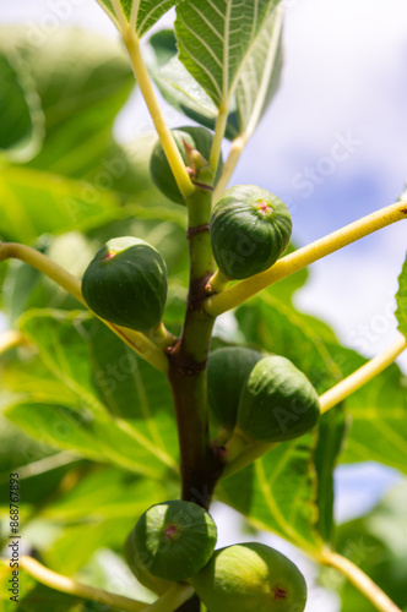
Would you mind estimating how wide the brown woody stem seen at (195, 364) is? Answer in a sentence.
The breadth of the brown woody stem seen at (195, 364) is about 1.4 cm.
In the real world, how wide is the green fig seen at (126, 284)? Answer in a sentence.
Width-wise, the green fig seen at (126, 284) comes in at 3.9 cm.
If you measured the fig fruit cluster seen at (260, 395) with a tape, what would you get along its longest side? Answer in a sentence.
At full length, the fig fruit cluster seen at (260, 395) measures close to 5.2 cm.
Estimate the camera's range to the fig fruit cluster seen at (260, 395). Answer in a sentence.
Along the camera's viewing axis, the fig fruit cluster seen at (260, 395) is 46.4 cm out.
